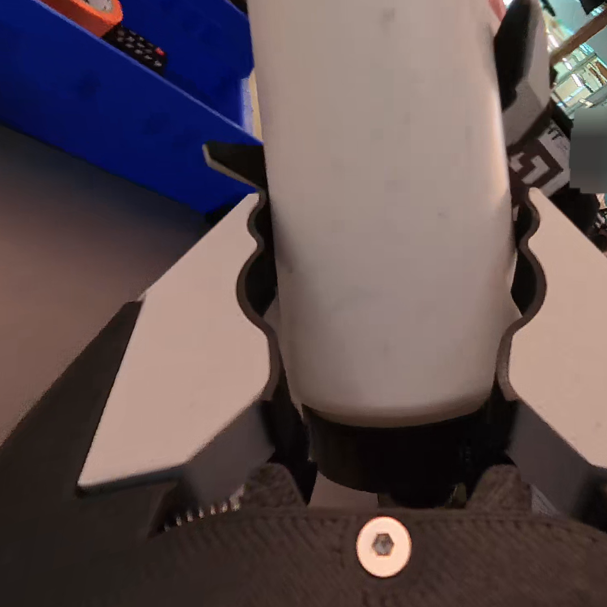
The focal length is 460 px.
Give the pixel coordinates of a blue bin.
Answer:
[31,87]

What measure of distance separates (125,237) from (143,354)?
0.985ft

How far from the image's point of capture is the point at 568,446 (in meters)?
0.061

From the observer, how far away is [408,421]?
0.118 m

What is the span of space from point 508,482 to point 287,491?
29 mm

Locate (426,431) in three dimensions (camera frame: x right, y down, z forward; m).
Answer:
(0.034, 0.032, 0.121)

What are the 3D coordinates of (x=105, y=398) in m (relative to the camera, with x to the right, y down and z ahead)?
(-0.029, 0.013, 0.083)

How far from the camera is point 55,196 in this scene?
34.4cm

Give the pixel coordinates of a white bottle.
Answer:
(372, 98)

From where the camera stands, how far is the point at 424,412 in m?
0.116

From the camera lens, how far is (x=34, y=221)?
1.069 ft

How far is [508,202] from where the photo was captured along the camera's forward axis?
11.3 centimetres

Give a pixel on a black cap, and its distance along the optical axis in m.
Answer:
(384, 451), 0.125 m

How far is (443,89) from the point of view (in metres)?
0.097

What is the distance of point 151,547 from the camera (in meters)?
0.060
